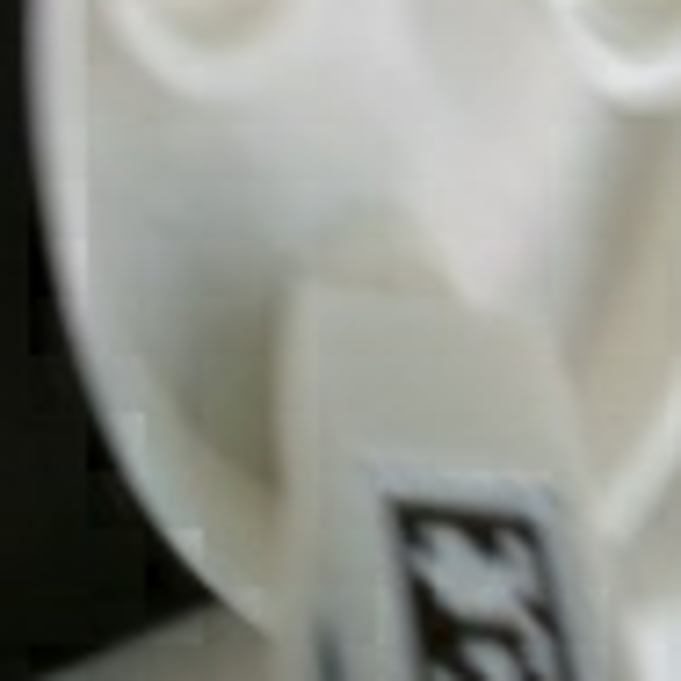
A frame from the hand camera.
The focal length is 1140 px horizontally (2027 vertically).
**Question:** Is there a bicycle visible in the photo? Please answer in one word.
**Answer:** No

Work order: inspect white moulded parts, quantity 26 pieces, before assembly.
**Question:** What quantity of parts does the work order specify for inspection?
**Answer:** 26 pieces

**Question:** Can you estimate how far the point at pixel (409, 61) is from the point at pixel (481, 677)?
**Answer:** About 2.4 inches.

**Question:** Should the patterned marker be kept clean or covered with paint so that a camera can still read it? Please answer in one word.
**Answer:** Clean

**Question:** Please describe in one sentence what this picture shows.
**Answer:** The picture is a blurry close-up of a pale, curved-edged object against a dark background, with a pale piece bearing a black-and-white printed pattern in front of it.

